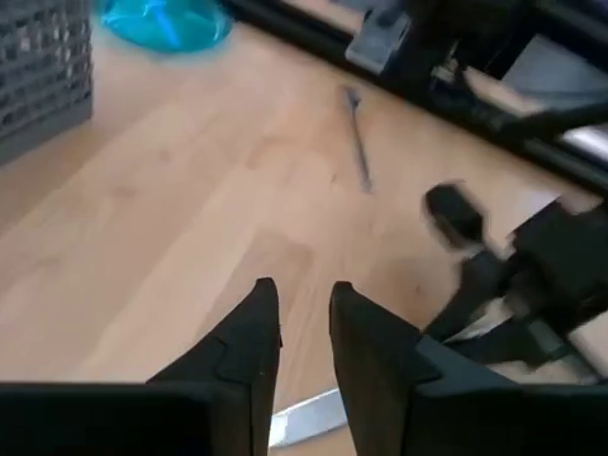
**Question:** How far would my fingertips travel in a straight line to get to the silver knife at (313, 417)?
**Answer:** 16.2 centimetres.

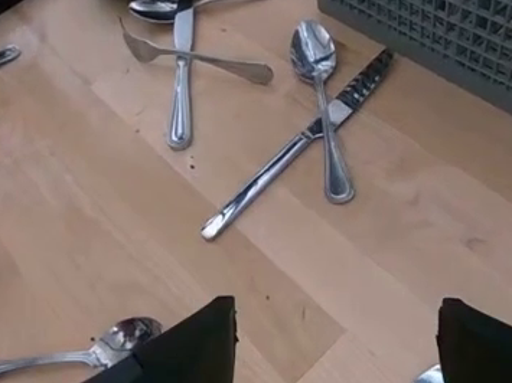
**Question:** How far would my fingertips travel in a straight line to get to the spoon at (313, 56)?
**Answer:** 32.9 centimetres.

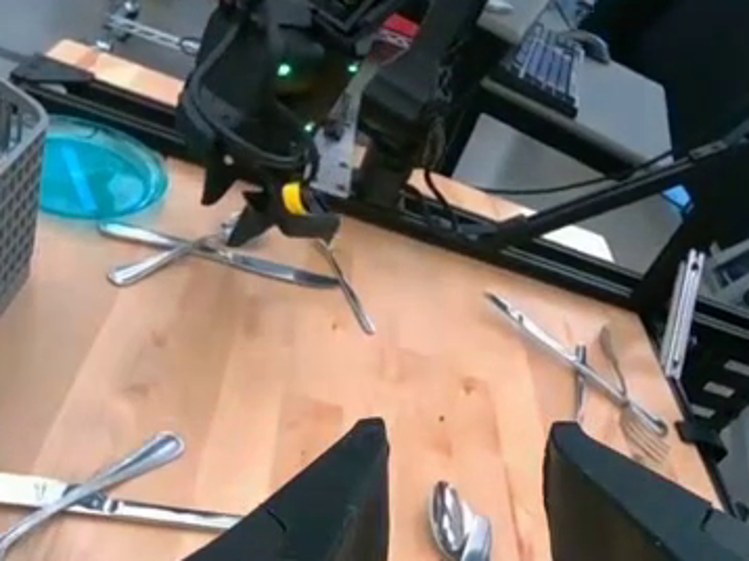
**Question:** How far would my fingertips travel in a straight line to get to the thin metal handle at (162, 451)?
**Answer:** 38.1 centimetres.

